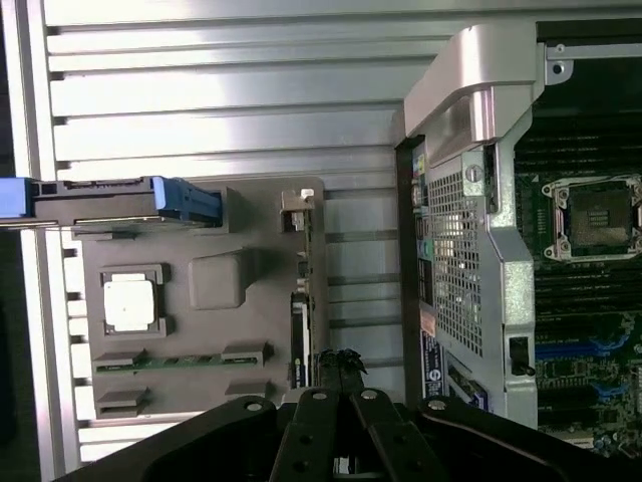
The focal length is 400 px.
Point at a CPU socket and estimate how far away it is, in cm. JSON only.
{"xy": [596, 210], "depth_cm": 34.9}
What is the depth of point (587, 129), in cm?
34.6
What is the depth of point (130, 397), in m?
0.341
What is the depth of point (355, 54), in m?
0.359
